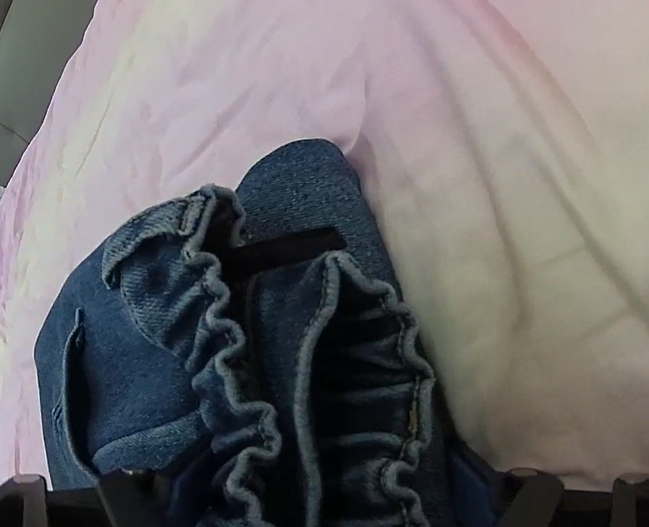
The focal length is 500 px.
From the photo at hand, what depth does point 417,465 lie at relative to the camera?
108 mm

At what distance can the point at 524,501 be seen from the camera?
0.07 metres

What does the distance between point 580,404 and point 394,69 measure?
138 millimetres

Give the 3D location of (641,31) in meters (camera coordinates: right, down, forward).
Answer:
(0.088, -0.069, 0.110)

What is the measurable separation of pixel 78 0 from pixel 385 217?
3.614 feet

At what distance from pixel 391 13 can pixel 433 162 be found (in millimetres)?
84

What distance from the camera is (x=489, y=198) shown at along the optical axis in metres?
0.14

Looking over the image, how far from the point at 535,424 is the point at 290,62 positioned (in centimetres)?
20.7

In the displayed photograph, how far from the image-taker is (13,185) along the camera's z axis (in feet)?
3.11

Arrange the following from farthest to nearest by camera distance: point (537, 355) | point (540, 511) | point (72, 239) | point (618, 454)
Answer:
point (72, 239) > point (537, 355) > point (618, 454) > point (540, 511)

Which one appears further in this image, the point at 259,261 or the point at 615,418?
the point at 259,261

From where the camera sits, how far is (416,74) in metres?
0.17

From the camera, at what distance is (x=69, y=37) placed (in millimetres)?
979

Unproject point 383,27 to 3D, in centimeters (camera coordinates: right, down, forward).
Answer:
(2.4, -10.1, 19.6)

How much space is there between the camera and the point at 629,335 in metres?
0.10

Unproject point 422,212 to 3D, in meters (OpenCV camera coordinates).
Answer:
(0.030, -0.016, 0.155)

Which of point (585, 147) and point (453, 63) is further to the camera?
point (453, 63)

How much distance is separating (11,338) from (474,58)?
90.1cm

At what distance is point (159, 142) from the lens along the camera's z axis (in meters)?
0.36

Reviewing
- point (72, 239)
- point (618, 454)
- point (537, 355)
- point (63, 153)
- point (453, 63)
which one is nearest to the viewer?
point (618, 454)

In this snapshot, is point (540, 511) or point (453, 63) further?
point (453, 63)

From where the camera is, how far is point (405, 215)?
0.16 metres

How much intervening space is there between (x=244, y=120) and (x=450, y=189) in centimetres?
15.0
